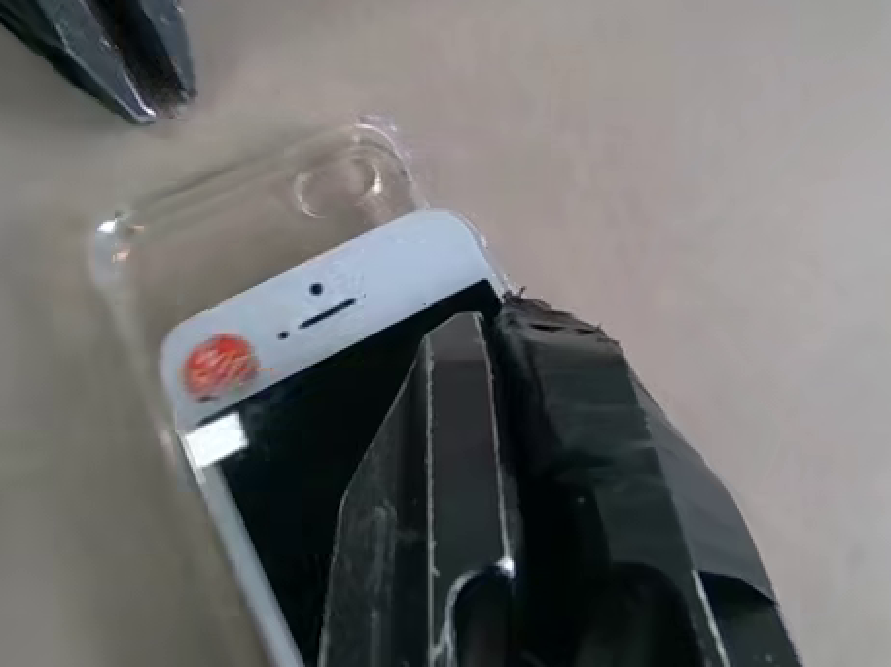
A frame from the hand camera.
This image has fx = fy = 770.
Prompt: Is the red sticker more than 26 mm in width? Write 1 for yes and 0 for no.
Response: 0

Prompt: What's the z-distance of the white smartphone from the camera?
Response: 120 mm

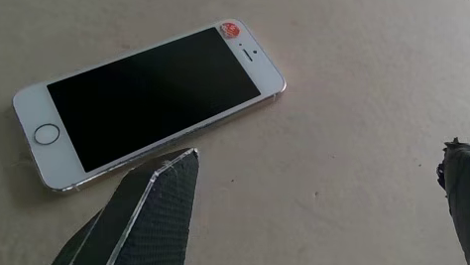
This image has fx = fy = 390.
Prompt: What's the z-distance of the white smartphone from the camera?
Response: 178 mm

